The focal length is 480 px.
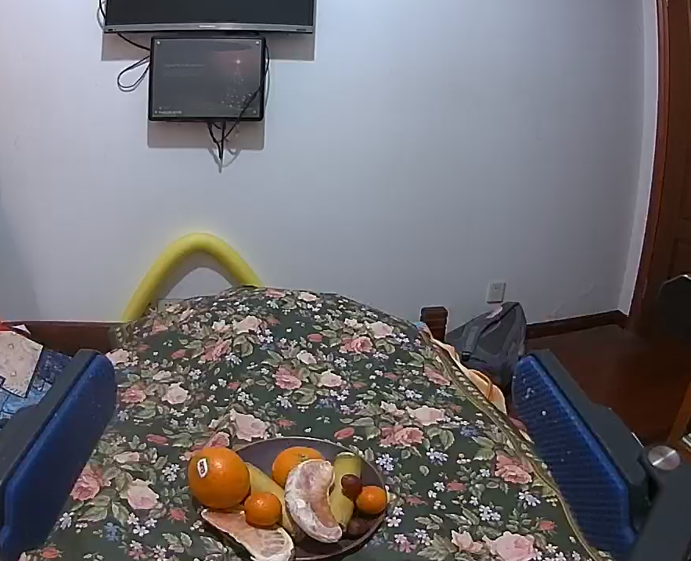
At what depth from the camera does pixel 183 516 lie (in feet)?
1.47

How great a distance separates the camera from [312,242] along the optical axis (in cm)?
181.5

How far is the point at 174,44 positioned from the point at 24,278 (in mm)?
1069

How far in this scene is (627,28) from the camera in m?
1.85

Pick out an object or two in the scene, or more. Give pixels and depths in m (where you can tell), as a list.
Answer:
- floral cloth (316,386): 0.760 m
- small mandarin (263,509): 0.425 m
- big orange (220,478): 0.440 m
- dark plate (372,476)

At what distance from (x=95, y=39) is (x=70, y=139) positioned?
375 millimetres

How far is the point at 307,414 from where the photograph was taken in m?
0.69

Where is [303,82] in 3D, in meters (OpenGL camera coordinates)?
(-0.147, 0.702, -1.606)

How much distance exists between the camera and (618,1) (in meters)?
1.79

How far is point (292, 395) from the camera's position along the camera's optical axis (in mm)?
728

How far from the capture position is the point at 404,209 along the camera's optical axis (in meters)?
1.86

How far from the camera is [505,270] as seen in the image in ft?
6.84

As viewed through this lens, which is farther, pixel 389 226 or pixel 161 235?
pixel 389 226

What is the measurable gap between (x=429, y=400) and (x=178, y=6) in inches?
55.96

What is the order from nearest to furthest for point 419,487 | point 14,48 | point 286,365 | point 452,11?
point 419,487, point 286,365, point 14,48, point 452,11

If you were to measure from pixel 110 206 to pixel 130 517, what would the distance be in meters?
1.42

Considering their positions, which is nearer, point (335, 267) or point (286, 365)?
point (286, 365)

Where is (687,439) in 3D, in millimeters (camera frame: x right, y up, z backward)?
(1117, -560, -1224)
